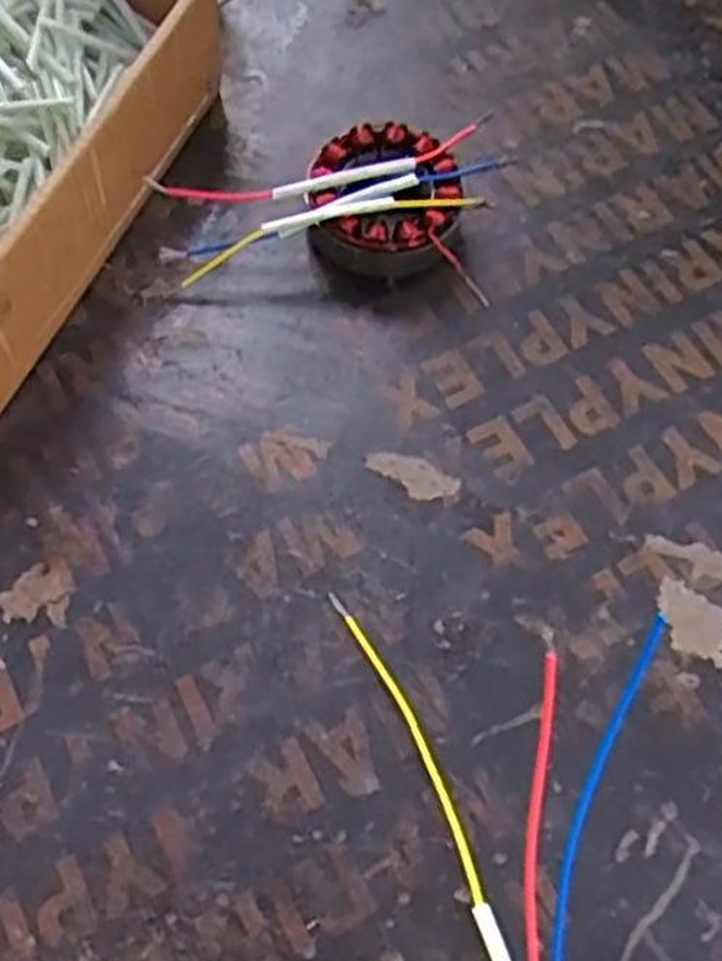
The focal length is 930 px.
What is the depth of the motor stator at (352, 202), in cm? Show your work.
Opposite edges: (188, 253), (510, 164)
Actual span ≈ 18.9 cm
Span in pixels = sqrt((510 - 188)^2 + (253 - 164)^2) = 334 px
Distance = focal length * actual span / span in pixels = 930 * 18.9 / 334 = 52.6 cm
